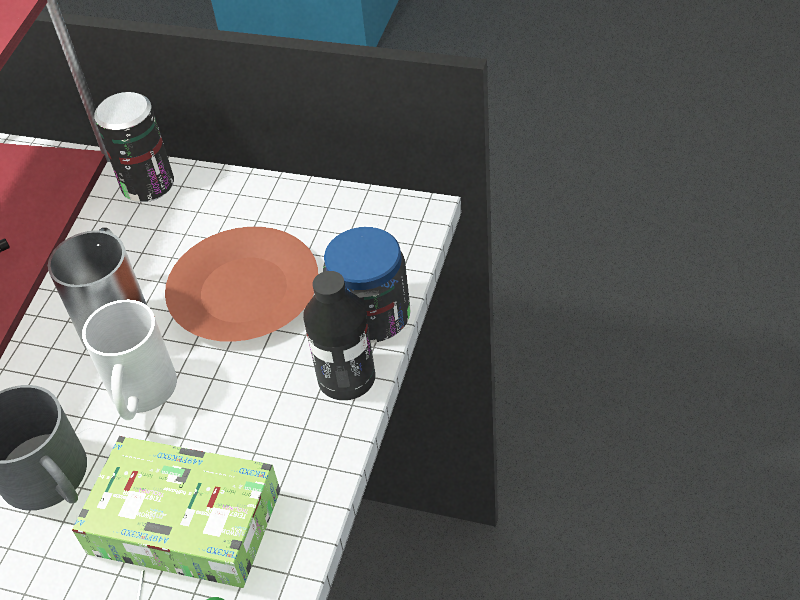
Looking through the camera, the point at x=536, y=50 is about 3.0 m away.
Of the two, the plate at pixel x=241, y=284 and the mug at pixel x=45, y=464, the one nearest the camera is the mug.
Along the camera's viewing axis, the point at x=556, y=166 is 2.7 m out.
The range from the camera to the point at x=323, y=166 is 1.5 m.
The point at x=728, y=166 is at a depth of 2.6 m.
